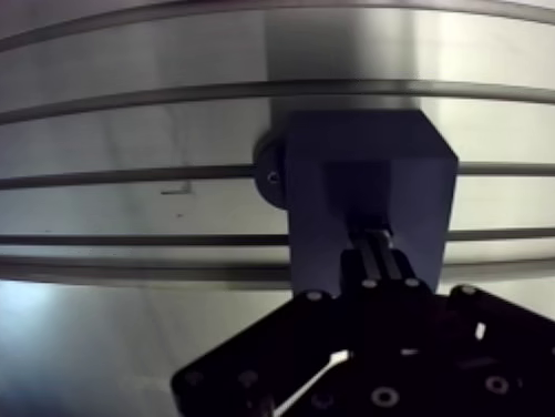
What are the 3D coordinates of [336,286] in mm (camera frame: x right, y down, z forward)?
(28, 37, 197)

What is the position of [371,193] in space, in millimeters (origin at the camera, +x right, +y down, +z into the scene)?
(40, -6, 178)

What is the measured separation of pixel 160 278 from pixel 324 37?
0.196m

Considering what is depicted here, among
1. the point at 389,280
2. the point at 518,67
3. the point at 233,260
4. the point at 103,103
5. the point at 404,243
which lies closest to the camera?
the point at 389,280

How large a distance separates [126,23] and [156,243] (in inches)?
5.89

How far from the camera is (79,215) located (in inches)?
10.99

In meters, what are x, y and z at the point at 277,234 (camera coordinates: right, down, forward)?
(0.000, 0.017, 0.276)

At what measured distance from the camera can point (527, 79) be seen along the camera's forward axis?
210 millimetres

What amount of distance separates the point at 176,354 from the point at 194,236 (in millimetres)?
113

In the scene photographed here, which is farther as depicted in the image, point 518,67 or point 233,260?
point 233,260

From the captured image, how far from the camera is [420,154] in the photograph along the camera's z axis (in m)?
0.173

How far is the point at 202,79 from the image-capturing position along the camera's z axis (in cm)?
22.6

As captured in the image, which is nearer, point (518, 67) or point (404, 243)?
point (404, 243)

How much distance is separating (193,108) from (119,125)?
5.0cm

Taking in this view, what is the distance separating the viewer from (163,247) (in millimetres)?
290

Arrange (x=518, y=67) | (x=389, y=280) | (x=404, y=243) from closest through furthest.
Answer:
(x=389, y=280) < (x=404, y=243) < (x=518, y=67)

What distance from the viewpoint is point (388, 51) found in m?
0.212

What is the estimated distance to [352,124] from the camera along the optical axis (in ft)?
0.683

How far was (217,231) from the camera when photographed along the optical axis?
0.277 meters

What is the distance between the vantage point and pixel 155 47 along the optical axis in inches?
8.60

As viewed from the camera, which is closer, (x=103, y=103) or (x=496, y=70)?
(x=496, y=70)

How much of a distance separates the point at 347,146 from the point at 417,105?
0.233ft

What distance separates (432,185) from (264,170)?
10.1 cm
